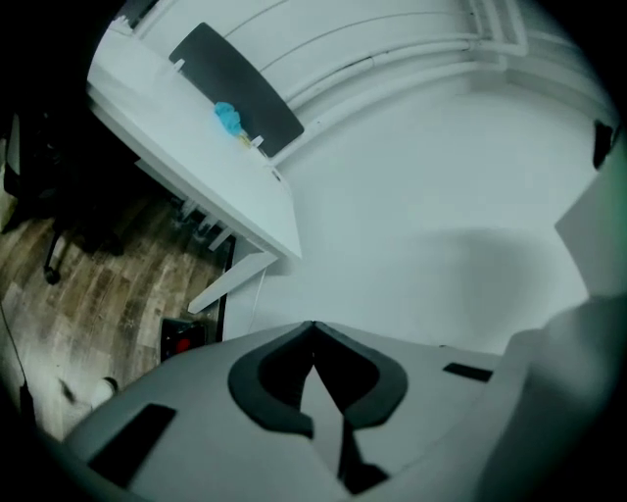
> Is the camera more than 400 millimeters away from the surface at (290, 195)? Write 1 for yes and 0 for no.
1
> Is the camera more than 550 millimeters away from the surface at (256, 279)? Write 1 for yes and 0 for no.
1
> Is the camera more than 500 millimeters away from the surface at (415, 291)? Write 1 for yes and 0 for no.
0
